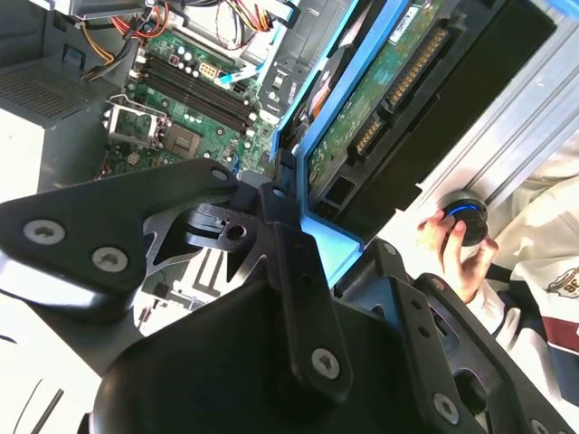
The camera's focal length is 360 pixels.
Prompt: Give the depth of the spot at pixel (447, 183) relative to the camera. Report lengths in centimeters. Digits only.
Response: 49.7

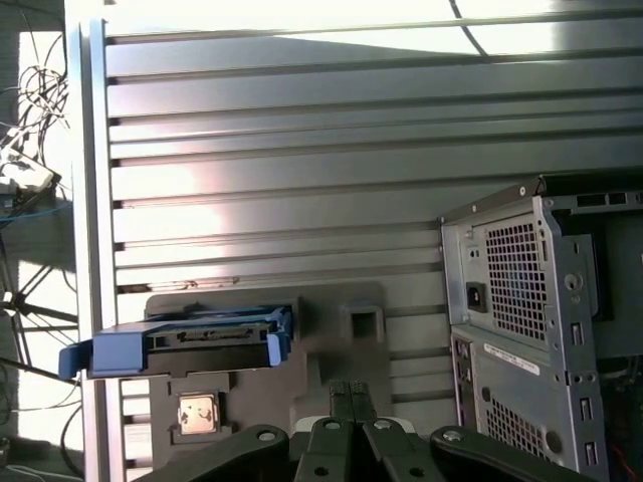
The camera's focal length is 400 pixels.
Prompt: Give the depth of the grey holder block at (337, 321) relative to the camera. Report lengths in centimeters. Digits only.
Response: 36.7

